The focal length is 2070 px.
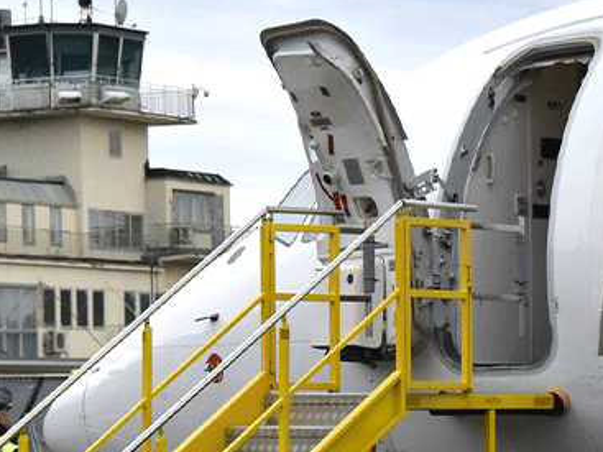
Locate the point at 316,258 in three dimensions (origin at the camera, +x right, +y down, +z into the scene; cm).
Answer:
(10, 23, 1424)

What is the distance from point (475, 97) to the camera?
541 inches

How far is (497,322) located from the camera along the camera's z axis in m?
13.8

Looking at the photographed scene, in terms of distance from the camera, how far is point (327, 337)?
13.9 metres

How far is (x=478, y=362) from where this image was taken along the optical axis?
13637 mm

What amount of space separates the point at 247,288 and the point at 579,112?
2786 millimetres

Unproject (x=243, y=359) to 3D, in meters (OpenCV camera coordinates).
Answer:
(-0.40, 0.93, 14.42)

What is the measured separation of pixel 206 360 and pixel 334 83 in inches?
98.0

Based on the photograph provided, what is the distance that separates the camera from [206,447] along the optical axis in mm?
13130

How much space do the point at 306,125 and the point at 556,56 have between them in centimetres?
171

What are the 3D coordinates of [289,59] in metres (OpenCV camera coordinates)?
(-0.07, -1.06, 13.24)

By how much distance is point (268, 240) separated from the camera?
524 inches

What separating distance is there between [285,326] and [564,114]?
2.76 meters

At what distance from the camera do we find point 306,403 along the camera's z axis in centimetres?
1307

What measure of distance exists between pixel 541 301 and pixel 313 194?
1837 mm

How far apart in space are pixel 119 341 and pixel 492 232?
9.03ft

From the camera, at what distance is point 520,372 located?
1303 centimetres

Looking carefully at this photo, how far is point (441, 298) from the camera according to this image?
12.9 m
